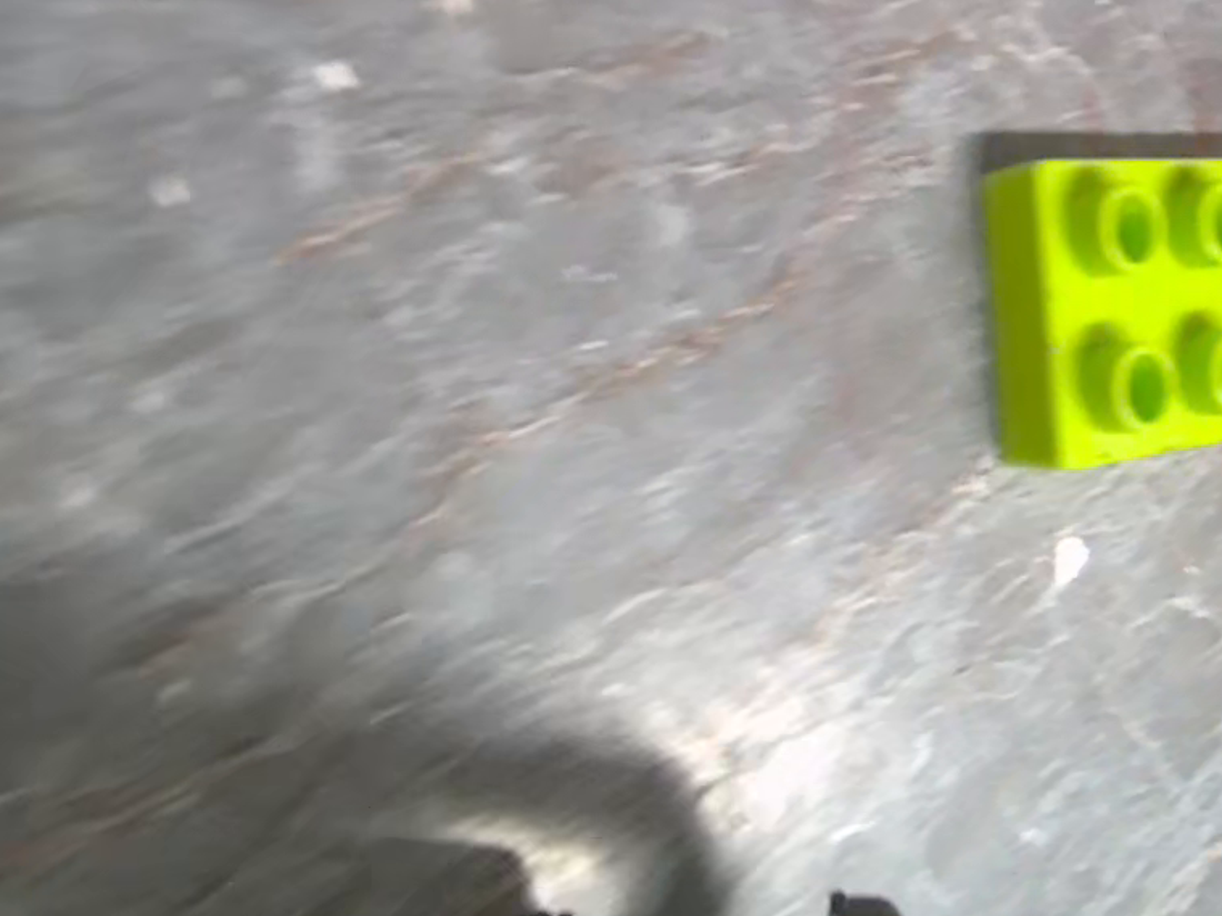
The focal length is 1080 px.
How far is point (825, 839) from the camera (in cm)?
11.1
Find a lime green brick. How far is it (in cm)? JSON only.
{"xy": [1172, 342], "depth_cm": 12.2}
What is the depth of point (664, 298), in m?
0.10
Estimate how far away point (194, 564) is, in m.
0.08
